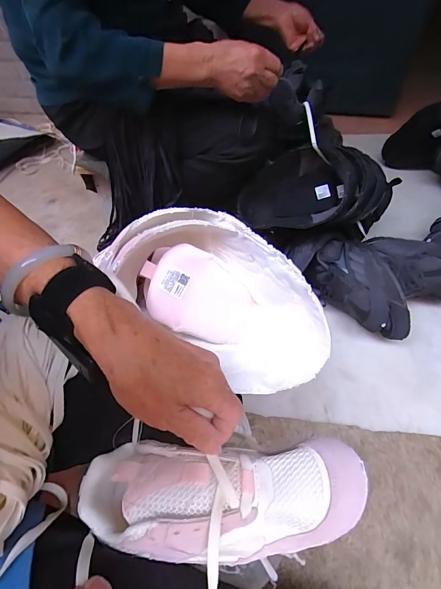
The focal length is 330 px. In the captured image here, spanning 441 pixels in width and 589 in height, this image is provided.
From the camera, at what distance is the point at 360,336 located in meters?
0.697

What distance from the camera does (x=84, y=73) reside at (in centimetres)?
52.9

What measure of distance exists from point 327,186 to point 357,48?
655 mm

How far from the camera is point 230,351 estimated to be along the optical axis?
0.304 m

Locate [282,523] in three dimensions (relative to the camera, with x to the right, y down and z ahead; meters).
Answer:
(0.044, 0.162, 0.231)

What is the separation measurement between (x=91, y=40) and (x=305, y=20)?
1.627 feet

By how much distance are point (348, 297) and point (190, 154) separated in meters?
0.422

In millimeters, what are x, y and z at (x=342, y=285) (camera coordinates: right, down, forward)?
(249, -17, 664)

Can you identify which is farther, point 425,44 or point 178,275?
point 425,44

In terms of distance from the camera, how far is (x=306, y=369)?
27.8cm

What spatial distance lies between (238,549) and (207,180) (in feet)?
2.004

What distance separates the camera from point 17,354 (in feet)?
0.936

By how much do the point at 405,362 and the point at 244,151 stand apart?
526mm

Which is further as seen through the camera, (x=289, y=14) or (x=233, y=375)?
(x=289, y=14)

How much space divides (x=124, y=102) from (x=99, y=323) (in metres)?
0.504

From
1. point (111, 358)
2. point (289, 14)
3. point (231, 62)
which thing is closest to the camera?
point (111, 358)

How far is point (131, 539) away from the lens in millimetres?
235

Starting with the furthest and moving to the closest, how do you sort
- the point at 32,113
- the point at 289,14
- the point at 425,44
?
1. the point at 32,113
2. the point at 425,44
3. the point at 289,14

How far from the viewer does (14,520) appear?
0.247 m

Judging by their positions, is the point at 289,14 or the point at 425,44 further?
the point at 425,44

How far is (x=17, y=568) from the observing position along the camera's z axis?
0.740ft

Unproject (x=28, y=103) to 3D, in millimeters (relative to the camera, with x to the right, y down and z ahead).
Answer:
(-818, -809, 1389)

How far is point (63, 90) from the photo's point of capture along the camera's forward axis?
62.6cm
